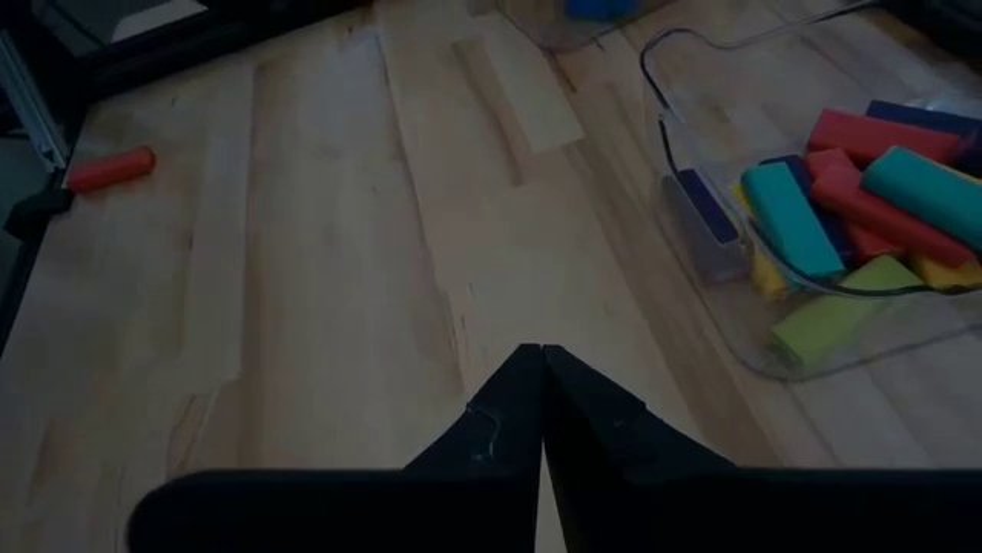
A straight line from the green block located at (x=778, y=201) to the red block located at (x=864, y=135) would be 8.0 cm long.
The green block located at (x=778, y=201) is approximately 2.5 cm in width.
